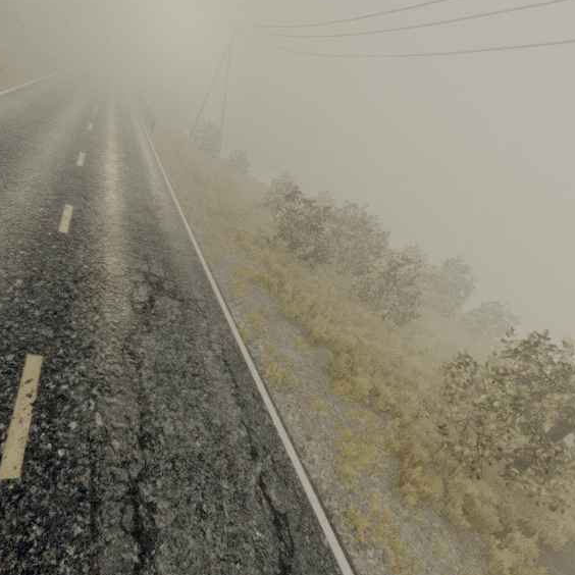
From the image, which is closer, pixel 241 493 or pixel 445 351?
pixel 241 493

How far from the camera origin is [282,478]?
4.75 m

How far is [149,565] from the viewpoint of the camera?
10.1 ft

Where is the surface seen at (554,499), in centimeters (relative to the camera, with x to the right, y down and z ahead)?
(607, 482, 732)

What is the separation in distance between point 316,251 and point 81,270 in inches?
408

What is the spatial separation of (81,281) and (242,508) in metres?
4.97

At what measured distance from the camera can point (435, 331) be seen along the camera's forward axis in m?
16.4

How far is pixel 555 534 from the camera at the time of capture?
6978mm

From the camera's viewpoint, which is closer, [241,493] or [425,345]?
[241,493]

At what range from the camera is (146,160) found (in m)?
17.9

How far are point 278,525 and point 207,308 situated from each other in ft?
16.0

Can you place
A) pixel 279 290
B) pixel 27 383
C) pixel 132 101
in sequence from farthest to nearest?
pixel 132 101, pixel 279 290, pixel 27 383

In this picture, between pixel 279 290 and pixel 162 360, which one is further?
pixel 279 290

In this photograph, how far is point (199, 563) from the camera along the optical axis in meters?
3.29

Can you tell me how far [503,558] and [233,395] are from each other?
5.23 metres

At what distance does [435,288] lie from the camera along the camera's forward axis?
20250 millimetres

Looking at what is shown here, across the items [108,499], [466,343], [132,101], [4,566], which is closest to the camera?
[4,566]

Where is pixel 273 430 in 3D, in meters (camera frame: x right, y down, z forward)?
(-0.23, 2.45, 5.50)

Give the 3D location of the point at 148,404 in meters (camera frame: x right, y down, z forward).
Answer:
(-2.00, 1.68, 4.63)

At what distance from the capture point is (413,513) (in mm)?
5603

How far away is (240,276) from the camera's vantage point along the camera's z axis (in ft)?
36.0

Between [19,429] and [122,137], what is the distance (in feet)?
68.0
